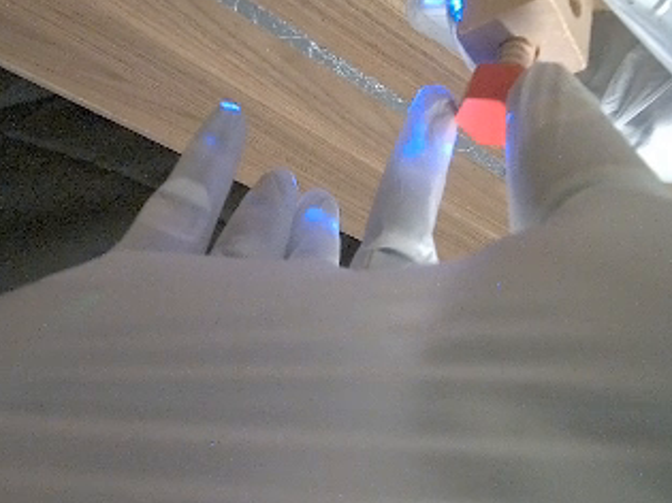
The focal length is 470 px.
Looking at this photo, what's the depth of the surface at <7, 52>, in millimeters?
456 mm
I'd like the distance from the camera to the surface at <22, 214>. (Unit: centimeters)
47.2 cm
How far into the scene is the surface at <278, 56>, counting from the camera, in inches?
15.4 in
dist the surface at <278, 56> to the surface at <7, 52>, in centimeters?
28.4 cm
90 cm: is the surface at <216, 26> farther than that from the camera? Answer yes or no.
No
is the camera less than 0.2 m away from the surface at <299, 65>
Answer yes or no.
No
